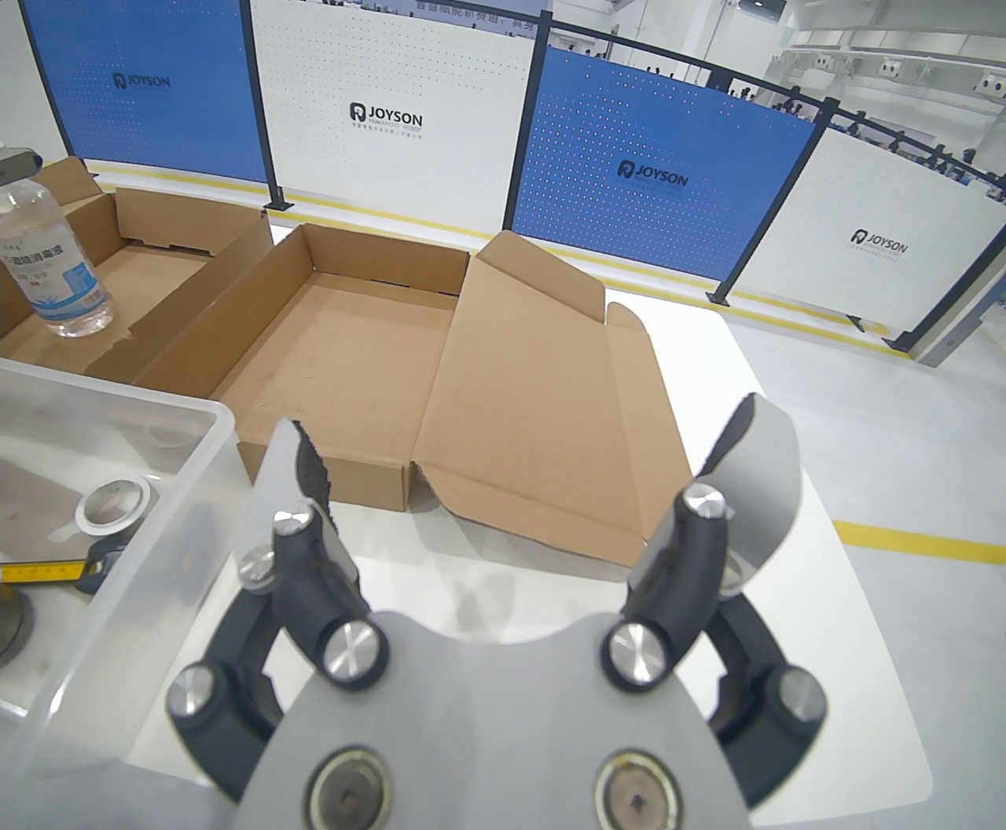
Sanity check: how long is the cardboard box at (529, 405) really? Round it.

approximately 48 cm

